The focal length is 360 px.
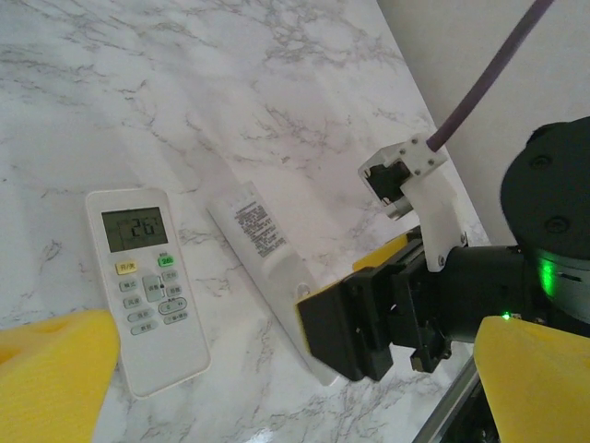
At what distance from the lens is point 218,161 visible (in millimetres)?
320

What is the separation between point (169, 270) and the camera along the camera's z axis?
241 mm

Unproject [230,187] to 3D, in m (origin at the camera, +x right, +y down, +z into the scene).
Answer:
(-0.055, -0.028, 0.318)

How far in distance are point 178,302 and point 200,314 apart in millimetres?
29

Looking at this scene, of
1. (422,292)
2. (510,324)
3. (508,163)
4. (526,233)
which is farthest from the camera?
(508,163)

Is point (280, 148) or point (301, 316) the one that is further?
point (280, 148)

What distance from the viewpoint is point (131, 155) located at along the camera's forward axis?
269mm

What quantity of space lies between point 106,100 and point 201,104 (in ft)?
0.271

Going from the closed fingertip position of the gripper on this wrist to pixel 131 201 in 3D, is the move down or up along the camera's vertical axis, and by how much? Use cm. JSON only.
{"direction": "up", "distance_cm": 4.2}

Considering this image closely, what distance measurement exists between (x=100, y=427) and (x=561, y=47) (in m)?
0.766

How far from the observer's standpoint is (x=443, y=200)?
0.210 m

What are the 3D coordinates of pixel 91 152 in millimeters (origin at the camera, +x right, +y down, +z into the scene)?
(-142, -47, 251)

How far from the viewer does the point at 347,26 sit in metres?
0.576

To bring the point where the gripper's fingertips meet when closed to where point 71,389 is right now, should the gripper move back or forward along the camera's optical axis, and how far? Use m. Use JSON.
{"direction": "back", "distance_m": 0.018}

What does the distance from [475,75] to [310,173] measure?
1.551 ft

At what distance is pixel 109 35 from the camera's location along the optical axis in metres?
0.291

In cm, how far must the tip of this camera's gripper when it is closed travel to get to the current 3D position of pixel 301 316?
13.3

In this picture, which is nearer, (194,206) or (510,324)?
(510,324)

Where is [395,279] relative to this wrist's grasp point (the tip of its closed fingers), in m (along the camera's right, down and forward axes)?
(0.053, 0.002, 0.097)

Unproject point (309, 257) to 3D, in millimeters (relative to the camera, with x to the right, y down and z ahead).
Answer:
(15, 36, 350)

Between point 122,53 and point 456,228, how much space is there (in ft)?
0.943

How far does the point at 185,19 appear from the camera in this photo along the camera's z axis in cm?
35.3

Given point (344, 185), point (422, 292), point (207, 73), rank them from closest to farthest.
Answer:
1. point (422, 292)
2. point (207, 73)
3. point (344, 185)

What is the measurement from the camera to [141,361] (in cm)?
21.3

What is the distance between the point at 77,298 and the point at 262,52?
0.324 meters

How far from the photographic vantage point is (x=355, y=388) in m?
0.331

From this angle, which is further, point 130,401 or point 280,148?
point 280,148
